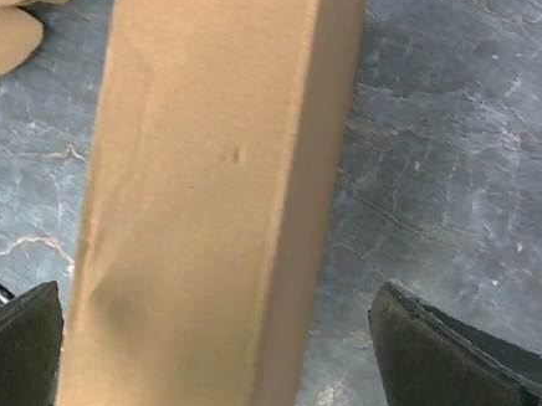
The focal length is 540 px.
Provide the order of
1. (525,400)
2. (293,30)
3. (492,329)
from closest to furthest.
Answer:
(525,400), (293,30), (492,329)

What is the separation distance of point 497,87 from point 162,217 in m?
0.240

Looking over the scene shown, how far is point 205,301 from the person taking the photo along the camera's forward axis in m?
0.154

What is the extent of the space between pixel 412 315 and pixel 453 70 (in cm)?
24.1

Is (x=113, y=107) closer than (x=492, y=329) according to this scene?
Yes

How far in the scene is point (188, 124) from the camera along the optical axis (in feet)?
0.513

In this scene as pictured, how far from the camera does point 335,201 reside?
13.12 inches

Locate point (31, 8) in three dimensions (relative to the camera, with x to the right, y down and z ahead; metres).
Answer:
(-0.168, -0.137, 0.369)

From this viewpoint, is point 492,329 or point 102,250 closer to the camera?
point 102,250

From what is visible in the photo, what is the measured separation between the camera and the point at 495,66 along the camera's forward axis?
32.2cm

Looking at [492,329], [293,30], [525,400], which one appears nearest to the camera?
[525,400]

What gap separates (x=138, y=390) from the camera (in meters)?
0.157

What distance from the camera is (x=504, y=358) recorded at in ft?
0.307

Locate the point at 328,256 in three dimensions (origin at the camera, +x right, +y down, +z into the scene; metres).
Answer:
(0.035, 0.033, 0.333)

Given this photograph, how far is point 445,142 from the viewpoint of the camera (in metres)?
0.325

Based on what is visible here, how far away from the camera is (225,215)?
0.505ft

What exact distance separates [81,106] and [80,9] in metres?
0.066

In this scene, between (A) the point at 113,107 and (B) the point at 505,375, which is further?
(A) the point at 113,107

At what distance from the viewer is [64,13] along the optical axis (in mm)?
365

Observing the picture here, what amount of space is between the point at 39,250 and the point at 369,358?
23.4cm

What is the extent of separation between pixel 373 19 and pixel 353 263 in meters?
0.147

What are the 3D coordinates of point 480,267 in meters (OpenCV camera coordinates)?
(0.120, 0.038, 0.320)

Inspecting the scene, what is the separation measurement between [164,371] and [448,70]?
25.1 cm
